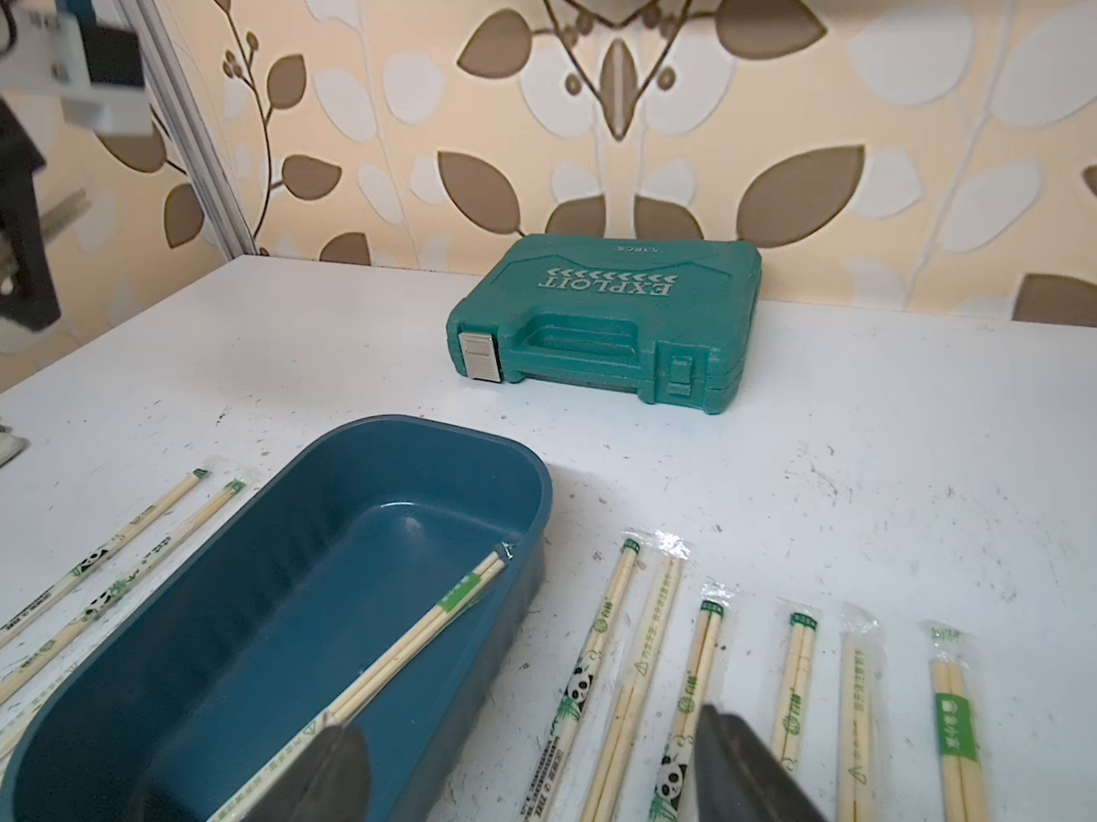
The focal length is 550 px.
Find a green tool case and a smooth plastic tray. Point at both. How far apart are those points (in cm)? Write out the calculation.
Green tool case: pixel (593, 313), depth ≈ 45.2 cm
Smooth plastic tray: pixel (351, 543), depth ≈ 36.9 cm
Difference across the image ≈ 23.6 cm
Depth difference = 45.2 - 36.9 = 8.3 cm
Distance = √(difference across the image² + depth difference²) = √(23.6² + 8.3²) = 25.0 cm
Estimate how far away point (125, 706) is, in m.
0.268
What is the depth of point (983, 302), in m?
0.484
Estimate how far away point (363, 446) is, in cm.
36.3
